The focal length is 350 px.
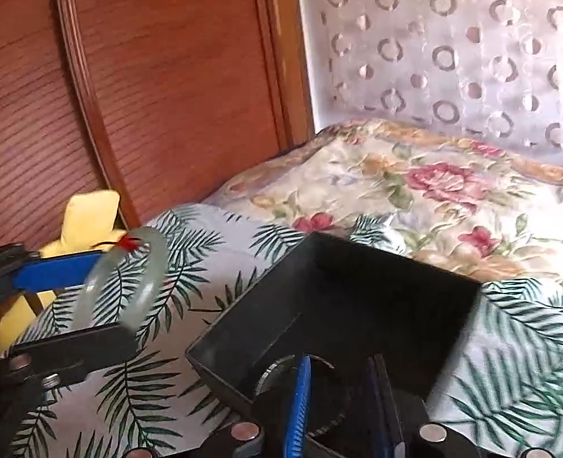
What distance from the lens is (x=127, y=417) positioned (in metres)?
0.212

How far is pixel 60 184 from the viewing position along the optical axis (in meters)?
0.772

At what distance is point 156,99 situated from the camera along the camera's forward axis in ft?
2.988

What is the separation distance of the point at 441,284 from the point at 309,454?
12.2 centimetres

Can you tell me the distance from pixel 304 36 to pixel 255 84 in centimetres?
114.5

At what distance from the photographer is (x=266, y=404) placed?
0.088 metres

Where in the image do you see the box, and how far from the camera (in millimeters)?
[397, 293], 212 millimeters

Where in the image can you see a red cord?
[128, 242]

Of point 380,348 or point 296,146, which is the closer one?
point 380,348

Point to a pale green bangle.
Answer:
(145,273)

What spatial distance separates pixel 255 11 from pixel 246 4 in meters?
0.046

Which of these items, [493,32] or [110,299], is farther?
[493,32]

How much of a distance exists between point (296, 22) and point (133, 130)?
1.525 meters

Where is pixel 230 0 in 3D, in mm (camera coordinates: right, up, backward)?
(-201, 767, -985)

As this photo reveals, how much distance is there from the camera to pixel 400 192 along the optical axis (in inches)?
36.60

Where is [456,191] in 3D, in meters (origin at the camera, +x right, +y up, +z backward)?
(0.485, 0.118, -0.897)

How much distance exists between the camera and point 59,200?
77.7 cm

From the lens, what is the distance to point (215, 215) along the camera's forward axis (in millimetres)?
426

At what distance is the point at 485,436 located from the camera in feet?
0.481

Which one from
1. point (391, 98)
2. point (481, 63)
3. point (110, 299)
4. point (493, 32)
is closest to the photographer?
point (110, 299)
